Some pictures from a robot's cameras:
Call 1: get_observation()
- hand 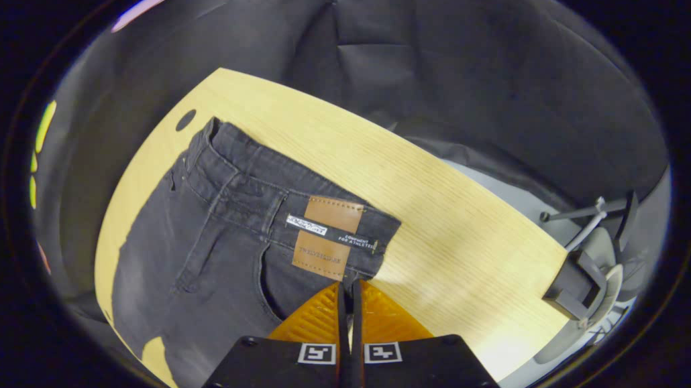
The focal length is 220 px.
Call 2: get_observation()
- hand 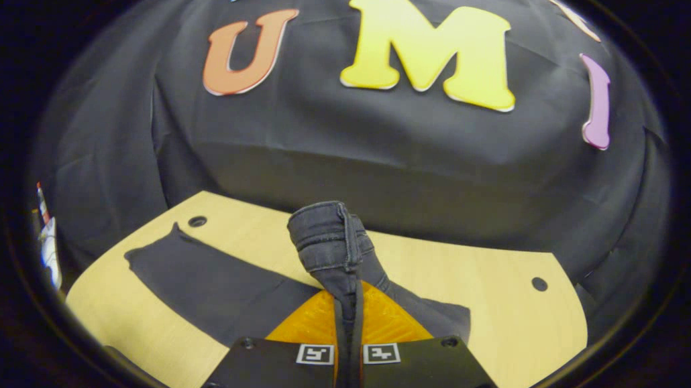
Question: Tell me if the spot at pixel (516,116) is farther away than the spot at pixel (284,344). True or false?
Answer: True.

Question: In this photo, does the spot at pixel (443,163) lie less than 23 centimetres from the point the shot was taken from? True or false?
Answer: False.

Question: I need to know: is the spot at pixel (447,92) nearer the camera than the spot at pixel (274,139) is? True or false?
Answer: True.

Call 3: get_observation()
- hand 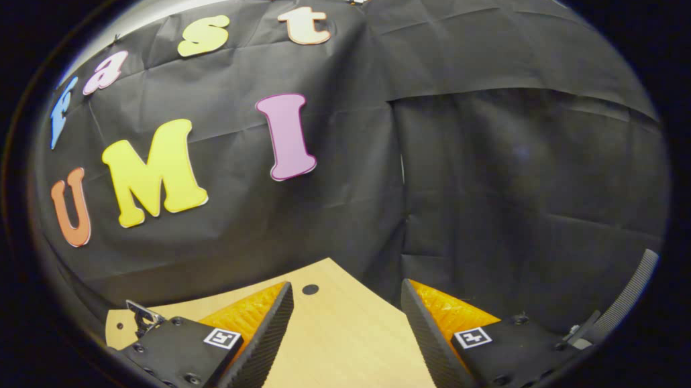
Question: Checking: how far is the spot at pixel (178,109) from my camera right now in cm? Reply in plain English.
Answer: Estimated at 53.4 centimetres.

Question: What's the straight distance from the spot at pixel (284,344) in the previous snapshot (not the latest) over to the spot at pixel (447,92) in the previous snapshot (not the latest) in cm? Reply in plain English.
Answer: They're about 59.7 centimetres apart.

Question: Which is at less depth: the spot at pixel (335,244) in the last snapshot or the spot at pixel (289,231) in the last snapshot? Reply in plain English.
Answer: The spot at pixel (289,231) in the last snapshot, I think.

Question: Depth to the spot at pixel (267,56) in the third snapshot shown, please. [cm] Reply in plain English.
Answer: Maybe 67.6 centimetres.

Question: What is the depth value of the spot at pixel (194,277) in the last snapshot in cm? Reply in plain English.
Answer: The spot at pixel (194,277) in the last snapshot sits about 60.8 centimetres away.

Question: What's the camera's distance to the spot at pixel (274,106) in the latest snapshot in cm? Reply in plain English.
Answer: I'd estimate 72.2 centimetres.

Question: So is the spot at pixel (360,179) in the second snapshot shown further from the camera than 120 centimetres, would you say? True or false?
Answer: False.

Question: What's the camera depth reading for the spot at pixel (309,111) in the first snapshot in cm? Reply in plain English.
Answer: 21.9 centimetres.

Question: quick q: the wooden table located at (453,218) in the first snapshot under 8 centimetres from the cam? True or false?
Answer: False.

